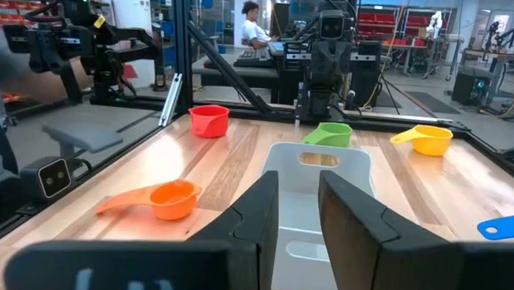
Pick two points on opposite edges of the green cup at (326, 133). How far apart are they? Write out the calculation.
True size ≈ 8.4 cm
Endpoints: (311, 132), (350, 136)
Size in the image = √((350 - 311)² + (136 - 132)²) = 39 px
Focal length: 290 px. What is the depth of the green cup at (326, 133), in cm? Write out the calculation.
Depth = focal length × true size / size in the image = 290 × 8.4 / 39 = 62.5 cm
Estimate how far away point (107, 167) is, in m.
0.497
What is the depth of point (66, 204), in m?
0.391
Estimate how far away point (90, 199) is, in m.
0.405
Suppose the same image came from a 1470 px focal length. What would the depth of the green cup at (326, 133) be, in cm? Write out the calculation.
Depth = focal length × true size / size in the image = 1470 × 8.4 / 39 = 316.6 cm
